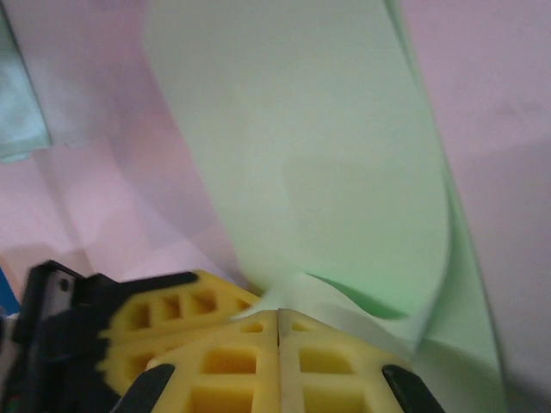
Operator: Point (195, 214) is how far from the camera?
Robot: Close to 17.1cm.
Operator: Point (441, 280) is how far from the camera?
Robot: Close to 7.7cm.
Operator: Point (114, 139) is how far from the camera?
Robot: Close to 23.1cm.
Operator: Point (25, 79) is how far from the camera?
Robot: Close to 41.4cm.
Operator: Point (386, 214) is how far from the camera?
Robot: Close to 8.2cm.
